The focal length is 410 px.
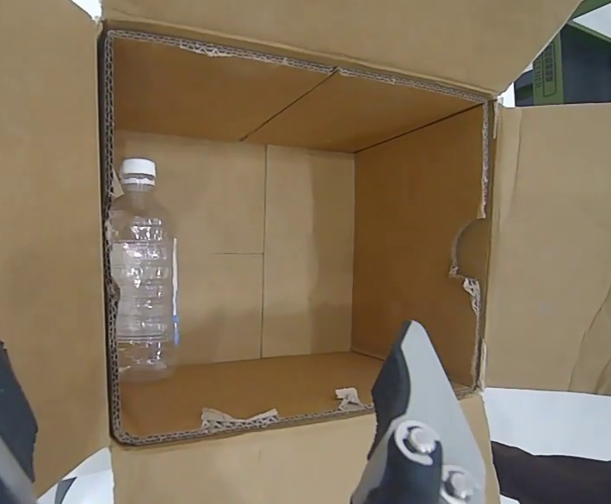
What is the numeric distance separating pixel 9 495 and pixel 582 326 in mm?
422

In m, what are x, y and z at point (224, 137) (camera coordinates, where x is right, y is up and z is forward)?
(-0.077, 0.110, 0.403)

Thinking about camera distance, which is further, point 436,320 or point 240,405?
point 436,320

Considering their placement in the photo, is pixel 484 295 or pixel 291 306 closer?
pixel 484 295

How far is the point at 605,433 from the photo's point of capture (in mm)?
2111

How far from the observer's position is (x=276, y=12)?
0.25 metres

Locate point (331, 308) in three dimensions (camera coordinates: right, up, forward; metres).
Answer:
(0.029, -0.064, 0.483)

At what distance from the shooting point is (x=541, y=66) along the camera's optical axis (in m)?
1.04

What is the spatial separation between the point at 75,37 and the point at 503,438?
1.93m

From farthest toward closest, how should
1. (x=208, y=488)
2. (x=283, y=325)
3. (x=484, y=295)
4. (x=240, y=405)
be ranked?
(x=283, y=325) > (x=484, y=295) > (x=240, y=405) > (x=208, y=488)

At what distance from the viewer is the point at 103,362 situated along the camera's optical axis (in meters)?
0.19

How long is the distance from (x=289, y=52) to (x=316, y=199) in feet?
0.69

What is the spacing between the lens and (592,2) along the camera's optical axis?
0.95m

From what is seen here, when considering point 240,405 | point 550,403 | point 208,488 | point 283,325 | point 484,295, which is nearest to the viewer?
point 208,488

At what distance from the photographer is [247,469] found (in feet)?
0.78

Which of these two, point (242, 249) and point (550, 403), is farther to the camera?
point (550, 403)

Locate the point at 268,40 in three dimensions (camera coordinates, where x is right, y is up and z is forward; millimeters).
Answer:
(-23, 127, 266)

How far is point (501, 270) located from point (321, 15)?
0.24m

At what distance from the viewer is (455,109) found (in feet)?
1.27

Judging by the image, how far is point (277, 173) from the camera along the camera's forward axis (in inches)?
17.70

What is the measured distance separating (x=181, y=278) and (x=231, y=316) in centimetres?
6.7

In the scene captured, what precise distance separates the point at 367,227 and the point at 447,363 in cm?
16.7

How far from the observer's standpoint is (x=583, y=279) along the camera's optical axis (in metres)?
0.38
